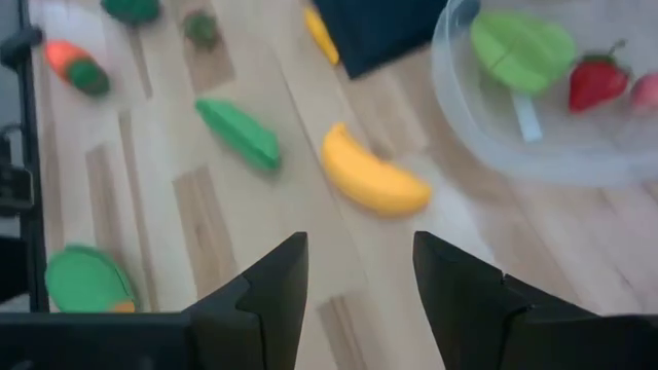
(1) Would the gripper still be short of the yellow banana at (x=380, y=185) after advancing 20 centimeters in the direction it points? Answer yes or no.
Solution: no
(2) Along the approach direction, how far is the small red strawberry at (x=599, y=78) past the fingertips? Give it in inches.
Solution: 5.4
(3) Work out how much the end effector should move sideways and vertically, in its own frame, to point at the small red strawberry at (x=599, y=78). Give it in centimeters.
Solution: 16.9 to the right / 4.6 up
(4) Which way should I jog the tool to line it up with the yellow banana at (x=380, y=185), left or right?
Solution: right
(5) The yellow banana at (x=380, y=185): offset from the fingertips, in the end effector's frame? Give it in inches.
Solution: 1.0 to the right / 1.0 down / 5.0 forward
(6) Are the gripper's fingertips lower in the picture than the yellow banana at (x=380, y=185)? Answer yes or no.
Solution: yes
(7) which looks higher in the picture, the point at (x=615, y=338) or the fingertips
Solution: the fingertips
